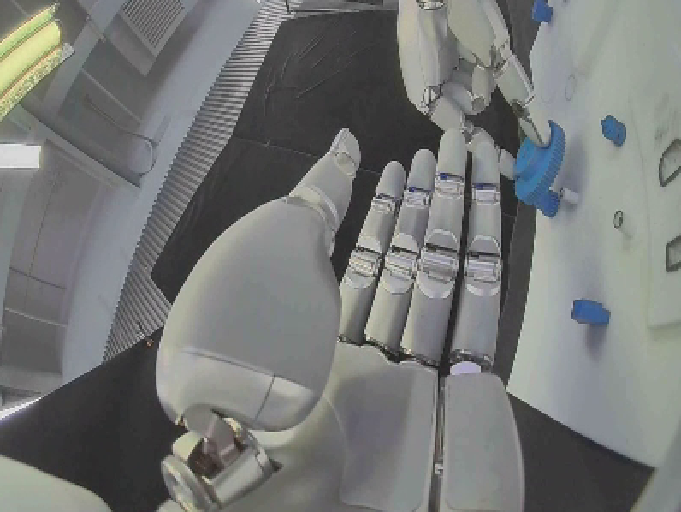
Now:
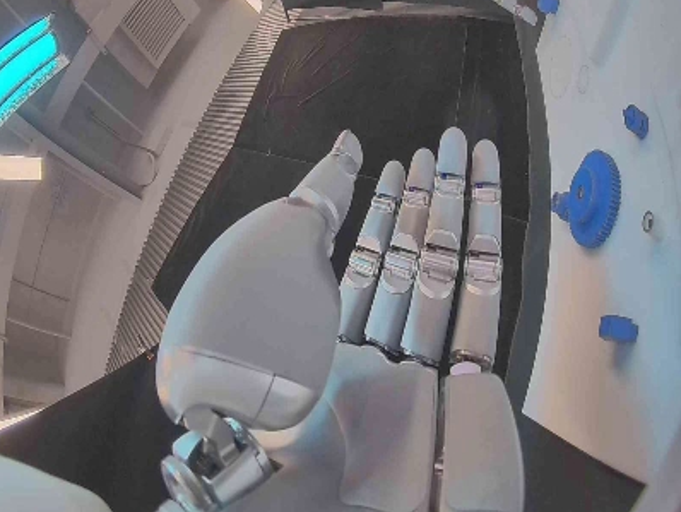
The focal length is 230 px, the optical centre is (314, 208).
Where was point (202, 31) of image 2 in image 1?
[201, 19]
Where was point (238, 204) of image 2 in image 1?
[237, 194]
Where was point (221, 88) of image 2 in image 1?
[220, 77]
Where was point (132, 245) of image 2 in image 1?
[130, 233]
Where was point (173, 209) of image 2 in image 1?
[171, 197]
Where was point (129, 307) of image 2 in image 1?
[126, 295]
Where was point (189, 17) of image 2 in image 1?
[188, 5]
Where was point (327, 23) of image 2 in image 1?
[328, 15]
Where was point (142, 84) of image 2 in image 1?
[141, 72]
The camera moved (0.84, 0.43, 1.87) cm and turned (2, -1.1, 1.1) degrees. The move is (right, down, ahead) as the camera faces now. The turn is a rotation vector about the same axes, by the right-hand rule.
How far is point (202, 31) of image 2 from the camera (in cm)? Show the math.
In image 1: (201, 19)
Lens distortion: too large to triangulate
Depth by eye ≈ 182.2 cm
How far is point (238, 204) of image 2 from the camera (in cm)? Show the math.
In image 1: (237, 194)
Lens distortion: small
Without the rotation = (237, 194) rotated by (-2, 1.1, -1.1) degrees = (242, 204)
Shift in x = 242 - 238 = 4 px, too small to triangulate
Depth by eye ≈ 96.3 cm
